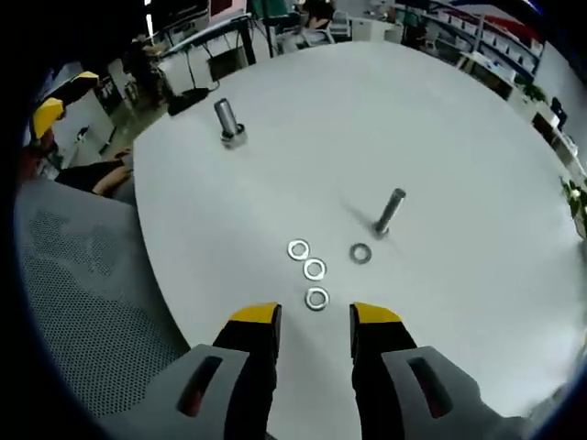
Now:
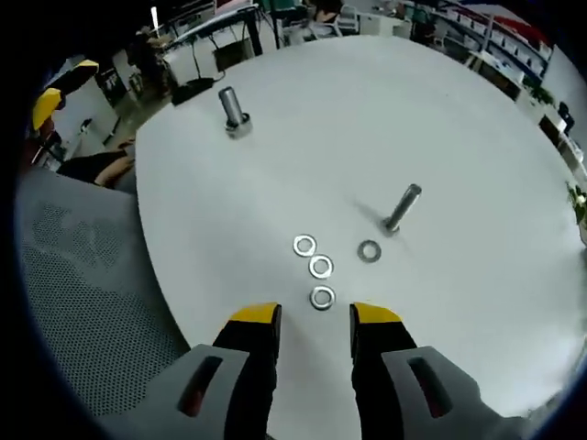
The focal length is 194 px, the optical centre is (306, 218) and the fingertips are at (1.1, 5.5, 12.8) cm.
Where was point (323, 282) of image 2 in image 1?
[317, 284]
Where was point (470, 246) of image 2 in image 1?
[460, 245]
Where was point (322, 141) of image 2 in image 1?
[314, 149]
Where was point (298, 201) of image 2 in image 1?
[292, 207]
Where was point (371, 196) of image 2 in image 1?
[363, 200]
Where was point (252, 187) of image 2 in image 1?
[248, 195]
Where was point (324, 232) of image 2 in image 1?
[317, 236]
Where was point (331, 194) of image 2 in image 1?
[323, 201]
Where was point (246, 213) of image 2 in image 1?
[242, 220]
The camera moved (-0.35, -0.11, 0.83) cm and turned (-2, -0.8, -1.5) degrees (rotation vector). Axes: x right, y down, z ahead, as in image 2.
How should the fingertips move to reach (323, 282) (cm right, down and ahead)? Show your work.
Match in image 1: (317, 284)
Lens distortion: small
With the camera's turn undone = (317, 284) rotated by (2, 0.8, 1.5) degrees = (318, 277)
Disparity in x = 318 - 323 = -5 px, too small to triangulate
Estimated depth ≈ 14.2 cm
Right of the camera ≈ 1.2 cm
Down from the camera ≈ 4.9 cm
From the fingertips = (right, down, depth) - fingertips = (1.2, 4.9, 14.2) - (1.1, 5.5, 12.8) = (0.1, -0.6, 1.4) cm
Would closing now pinch that exact spot? maybe
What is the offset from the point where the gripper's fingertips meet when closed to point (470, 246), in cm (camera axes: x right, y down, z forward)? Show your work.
Match in image 1: (460, 245)
Lens distortion: too large to triangulate
Estimated depth ≈ 13.9 cm
Right of the camera ≈ 16.0 cm
Down from the camera ≈ 2.7 cm
From the fingertips = (right, down, depth) - fingertips = (16.0, 2.7, 13.9) - (1.1, 5.5, 12.8) = (14.9, -2.8, 1.1) cm
Would closing now pinch that exact spot? no
